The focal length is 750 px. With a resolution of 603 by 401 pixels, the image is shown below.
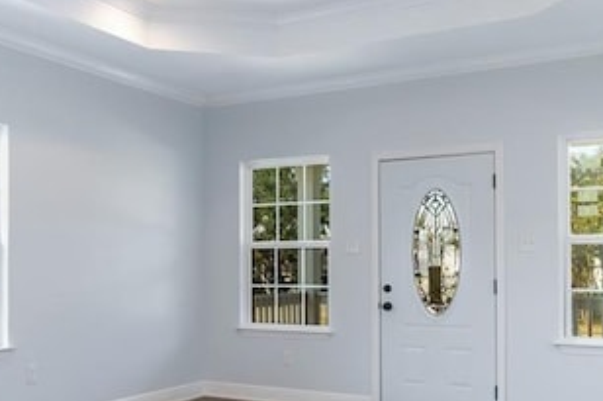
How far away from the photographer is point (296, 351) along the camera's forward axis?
658cm

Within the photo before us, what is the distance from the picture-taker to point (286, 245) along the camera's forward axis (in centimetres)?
681

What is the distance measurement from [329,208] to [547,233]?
1.82 m

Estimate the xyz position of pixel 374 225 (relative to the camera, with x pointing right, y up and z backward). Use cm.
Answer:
(61, -22, -635)

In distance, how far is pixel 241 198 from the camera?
276 inches

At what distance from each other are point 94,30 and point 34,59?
2.08ft

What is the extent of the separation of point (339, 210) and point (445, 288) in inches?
44.6

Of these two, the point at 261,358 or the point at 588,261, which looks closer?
the point at 588,261

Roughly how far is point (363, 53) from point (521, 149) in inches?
54.8

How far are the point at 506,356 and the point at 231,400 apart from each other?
8.08ft

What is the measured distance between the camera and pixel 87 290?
574 cm

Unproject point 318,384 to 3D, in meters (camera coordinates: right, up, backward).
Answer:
(0.14, -1.60, -6.46)

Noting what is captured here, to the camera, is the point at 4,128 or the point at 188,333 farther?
the point at 188,333

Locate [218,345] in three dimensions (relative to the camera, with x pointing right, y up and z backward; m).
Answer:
(-0.78, -1.36, -6.97)

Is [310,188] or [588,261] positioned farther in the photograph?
[310,188]

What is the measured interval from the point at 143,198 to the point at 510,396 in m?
3.36

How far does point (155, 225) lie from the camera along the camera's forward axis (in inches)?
258

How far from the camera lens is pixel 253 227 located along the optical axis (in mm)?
7040

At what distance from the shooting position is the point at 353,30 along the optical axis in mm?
5500

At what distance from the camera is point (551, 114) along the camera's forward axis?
5746 millimetres

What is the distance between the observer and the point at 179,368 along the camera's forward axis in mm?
6708
